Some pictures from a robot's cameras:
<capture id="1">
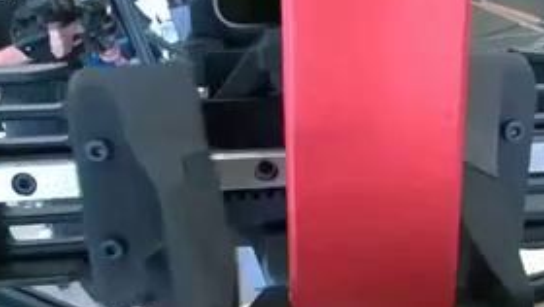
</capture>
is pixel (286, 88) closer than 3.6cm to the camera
no

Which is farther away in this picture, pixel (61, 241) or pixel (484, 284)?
pixel (61, 241)

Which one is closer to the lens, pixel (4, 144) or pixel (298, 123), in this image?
pixel (298, 123)

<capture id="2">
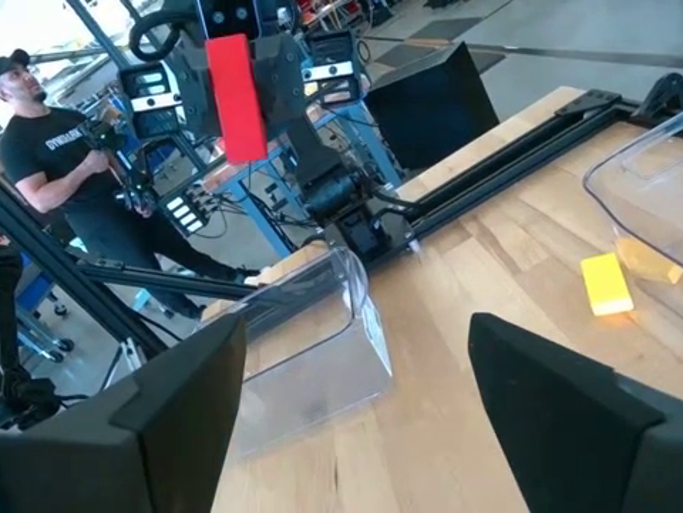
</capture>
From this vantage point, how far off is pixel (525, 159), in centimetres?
62.7cm

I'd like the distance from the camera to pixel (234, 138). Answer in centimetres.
29.3cm

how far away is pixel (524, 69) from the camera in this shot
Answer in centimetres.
323.9cm

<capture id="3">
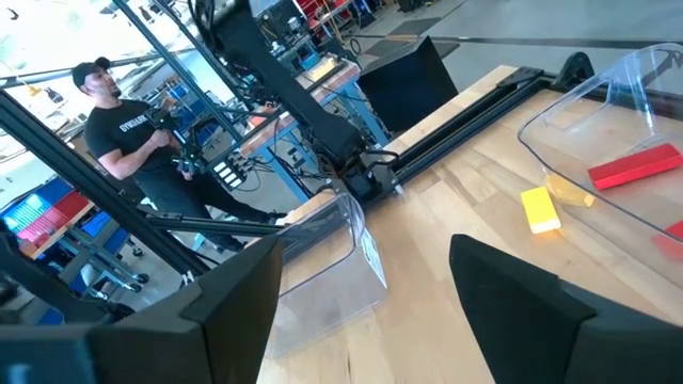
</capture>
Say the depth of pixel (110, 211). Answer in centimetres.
58.9cm

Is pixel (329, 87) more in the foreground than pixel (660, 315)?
no

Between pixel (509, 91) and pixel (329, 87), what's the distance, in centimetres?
136.8cm

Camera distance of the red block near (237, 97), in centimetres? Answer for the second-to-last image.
28.8cm

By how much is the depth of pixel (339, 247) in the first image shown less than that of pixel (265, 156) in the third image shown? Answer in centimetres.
181.3cm

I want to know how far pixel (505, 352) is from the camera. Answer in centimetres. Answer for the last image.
8.0cm

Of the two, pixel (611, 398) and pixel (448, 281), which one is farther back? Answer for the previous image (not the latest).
pixel (448, 281)

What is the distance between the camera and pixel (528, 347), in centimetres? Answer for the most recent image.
7.2cm

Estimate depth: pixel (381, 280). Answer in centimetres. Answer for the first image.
9.2cm

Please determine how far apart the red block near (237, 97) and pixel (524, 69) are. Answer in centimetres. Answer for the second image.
345.5cm

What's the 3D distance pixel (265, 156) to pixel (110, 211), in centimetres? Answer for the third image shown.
133.4cm

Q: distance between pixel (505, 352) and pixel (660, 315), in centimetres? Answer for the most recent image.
30.1cm

